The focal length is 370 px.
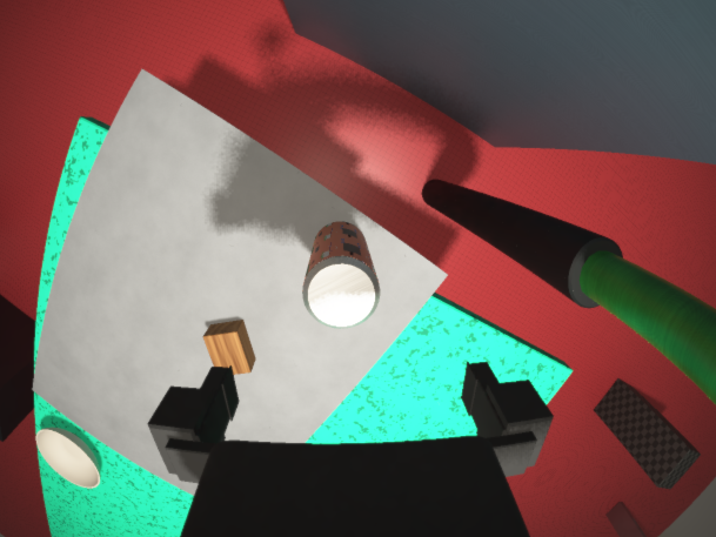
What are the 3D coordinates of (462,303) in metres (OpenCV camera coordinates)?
(0.367, 0.124, 1.271)

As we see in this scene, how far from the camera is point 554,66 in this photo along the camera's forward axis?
0.427 meters

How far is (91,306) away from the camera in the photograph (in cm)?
38.1

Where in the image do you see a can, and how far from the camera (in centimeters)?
[340, 277], 24.5 centimeters

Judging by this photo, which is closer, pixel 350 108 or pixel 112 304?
pixel 112 304

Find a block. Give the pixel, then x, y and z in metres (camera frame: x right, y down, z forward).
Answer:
(231,346), at (-0.133, 0.081, 0.371)

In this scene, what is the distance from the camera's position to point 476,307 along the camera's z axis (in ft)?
4.194

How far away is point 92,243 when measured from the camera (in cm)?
35.8

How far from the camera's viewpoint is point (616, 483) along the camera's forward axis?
175.8 centimetres

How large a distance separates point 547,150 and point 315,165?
2.553 ft

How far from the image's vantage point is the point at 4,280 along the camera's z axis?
114.1 centimetres

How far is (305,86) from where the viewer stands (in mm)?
1027

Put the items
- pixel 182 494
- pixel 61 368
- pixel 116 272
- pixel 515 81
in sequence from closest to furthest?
pixel 116 272
pixel 61 368
pixel 182 494
pixel 515 81

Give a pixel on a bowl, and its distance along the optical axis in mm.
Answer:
(68,456), 456 mm

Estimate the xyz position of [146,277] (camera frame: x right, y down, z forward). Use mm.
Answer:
(-238, 11, 375)

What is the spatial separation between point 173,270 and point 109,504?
1.785ft

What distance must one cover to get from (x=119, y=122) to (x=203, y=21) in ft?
2.977

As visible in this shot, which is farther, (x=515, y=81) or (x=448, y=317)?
(x=515, y=81)

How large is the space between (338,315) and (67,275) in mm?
367

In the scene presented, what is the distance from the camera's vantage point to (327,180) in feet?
3.673
